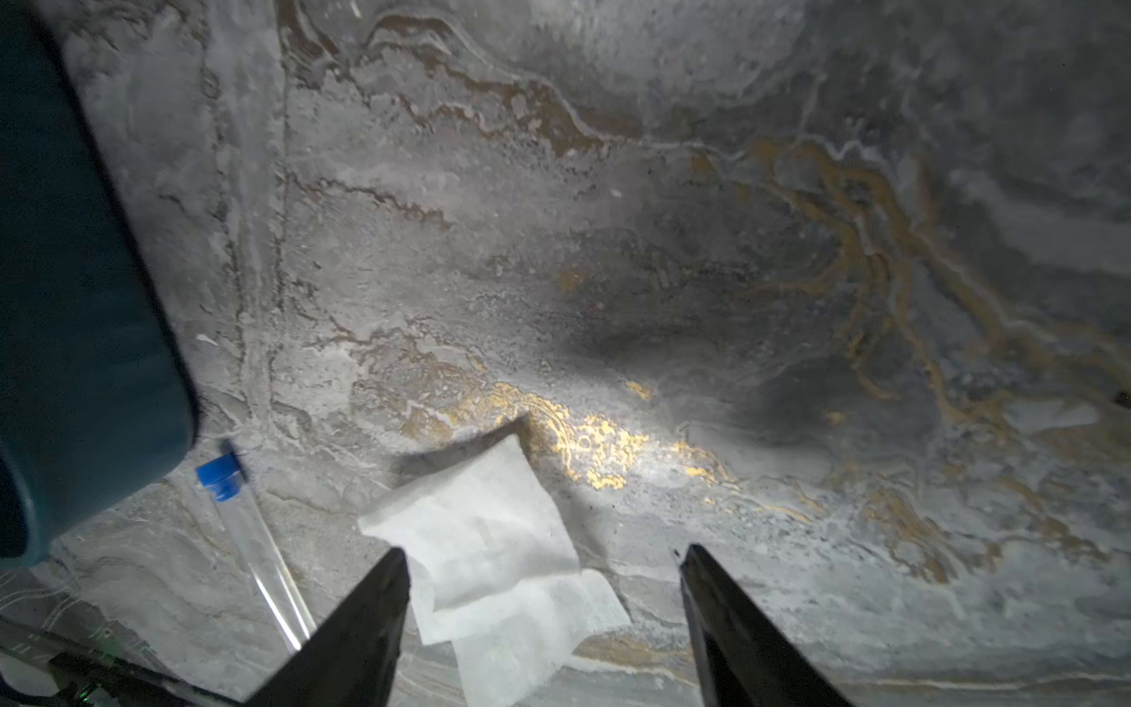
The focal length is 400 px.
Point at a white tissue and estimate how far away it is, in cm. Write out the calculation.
Pixel: (483, 533)
Opposite edges: (427, 474), (554, 674)
Span in pixels = √((554 − 427)² + (674 − 474)²) = 237 px
Actual span ≈ 9.4 cm
Depth = focal length × actual span / span in pixels = 400 × 9.4 / 237 = 15.9 cm
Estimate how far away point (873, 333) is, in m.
0.10
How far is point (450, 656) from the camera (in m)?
0.19
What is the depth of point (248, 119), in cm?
15.3
